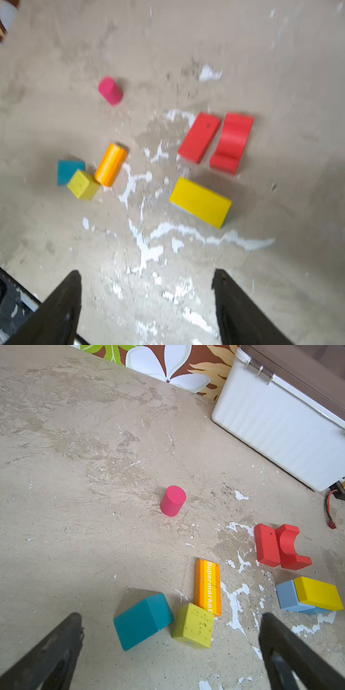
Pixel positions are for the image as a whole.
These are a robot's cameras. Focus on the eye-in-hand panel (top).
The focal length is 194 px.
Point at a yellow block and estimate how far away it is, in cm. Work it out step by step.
Location: (200, 202)
Opposite edges: (173, 190), (226, 215)
Apparent span = √((226 − 173)² + (215 − 190)²) = 59 px
Actual span ≈ 5.7 cm
Distance = focal length × actual span ÷ apparent span = 194 × 5.7 ÷ 59 = 18.7 cm
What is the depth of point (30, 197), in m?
0.351
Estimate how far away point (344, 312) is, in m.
0.175
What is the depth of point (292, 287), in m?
0.192
